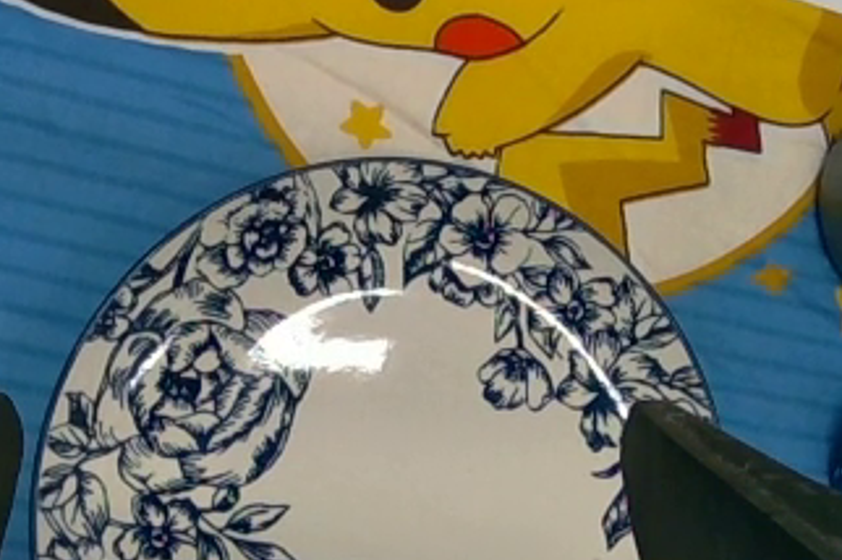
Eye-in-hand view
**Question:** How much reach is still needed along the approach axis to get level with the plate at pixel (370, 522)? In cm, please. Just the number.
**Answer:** 6.8

